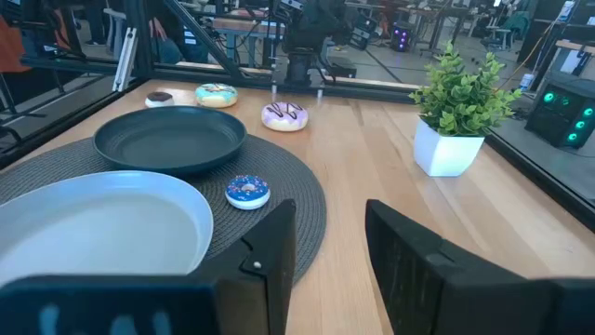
[request] Sideways move to line up with the small sprinkled donut at 284,114, please. Answer in a sentence.
[reply] To line the gripper up with the small sprinkled donut at 284,114, it needs to move 3.4 cm left.
[request] Measured only along the gripper's pointing direction, how far away from the fingertips is the small sprinkled donut at 284,114? Answer in a sentence.
[reply] In the pointing direction, the distance still to close between the jaws and the small sprinkled donut at 284,114 is 42.5 cm.
[request] Quick check: fingertips to the tiny blue-iced donut at 246,192, along the approach axis, how far? Answer in a sentence.
[reply] The forward distance from the fingertips along the gripper's pointing direction to the tiny blue-iced donut at 246,192 is 20.7 cm.
[request] how much to nudge the hand left or right for the tiny blue-iced donut at 246,192
Answer in a sentence.
[reply] The lateral shift required before the jaws line up with the tiny blue-iced donut at 246,192 is 6.6 cm left.
